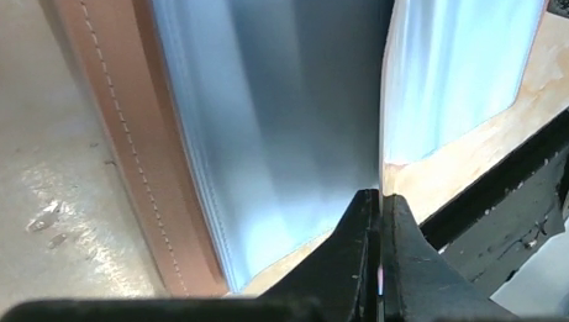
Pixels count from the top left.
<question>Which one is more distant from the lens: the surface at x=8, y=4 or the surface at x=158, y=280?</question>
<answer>surface at x=158, y=280</answer>
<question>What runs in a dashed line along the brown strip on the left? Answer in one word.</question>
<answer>Stitching</answer>
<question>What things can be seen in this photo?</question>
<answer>There are black gripper fingers, pale blue sheet-like material, a brown strip, a light-coloured surface and some dark items at the right.</answer>
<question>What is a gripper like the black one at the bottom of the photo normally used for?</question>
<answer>It is normally used for grasping and holding objects.</answer>
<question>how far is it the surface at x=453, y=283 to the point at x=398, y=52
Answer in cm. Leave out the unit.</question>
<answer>8.2</answer>
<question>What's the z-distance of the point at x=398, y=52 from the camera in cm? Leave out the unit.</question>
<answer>14.7</answer>
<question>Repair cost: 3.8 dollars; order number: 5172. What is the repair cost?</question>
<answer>The repair cost is 3.8 dollars.</answer>
